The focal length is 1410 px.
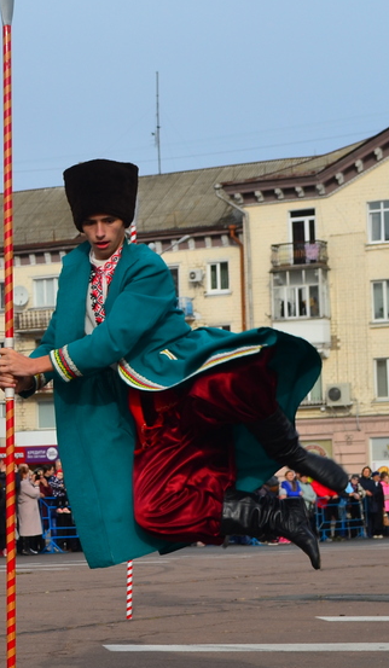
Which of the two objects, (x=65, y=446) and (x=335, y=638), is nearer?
(x=65, y=446)

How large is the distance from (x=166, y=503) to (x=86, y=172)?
168 centimetres

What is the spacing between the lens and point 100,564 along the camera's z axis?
6.90 m

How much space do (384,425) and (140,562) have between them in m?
36.4

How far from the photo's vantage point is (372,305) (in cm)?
5949

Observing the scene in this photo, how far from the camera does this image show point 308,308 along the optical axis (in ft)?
198

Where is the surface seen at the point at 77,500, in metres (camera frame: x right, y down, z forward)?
(-0.57, 0.81, 6.84)

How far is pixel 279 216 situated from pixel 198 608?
157 ft

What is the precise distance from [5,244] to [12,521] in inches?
51.1

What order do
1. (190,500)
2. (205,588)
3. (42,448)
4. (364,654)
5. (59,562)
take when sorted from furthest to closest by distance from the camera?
1. (42,448)
2. (59,562)
3. (205,588)
4. (364,654)
5. (190,500)

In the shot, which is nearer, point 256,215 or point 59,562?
point 59,562

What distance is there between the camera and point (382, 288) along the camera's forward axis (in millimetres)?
59502

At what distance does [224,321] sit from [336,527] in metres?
28.6

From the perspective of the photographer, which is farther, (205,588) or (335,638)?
(205,588)

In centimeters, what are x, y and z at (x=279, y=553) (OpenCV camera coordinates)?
(153, 394, 2533)

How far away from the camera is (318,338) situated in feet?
196

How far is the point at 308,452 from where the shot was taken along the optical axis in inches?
275

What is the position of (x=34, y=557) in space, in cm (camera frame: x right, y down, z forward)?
(-308, 430, 2711)

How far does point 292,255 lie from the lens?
2375 inches

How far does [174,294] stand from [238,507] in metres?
1.07

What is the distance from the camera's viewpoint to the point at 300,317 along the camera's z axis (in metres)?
60.3

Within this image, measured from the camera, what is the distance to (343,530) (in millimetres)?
34136

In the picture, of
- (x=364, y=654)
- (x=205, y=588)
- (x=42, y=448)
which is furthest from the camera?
(x=42, y=448)
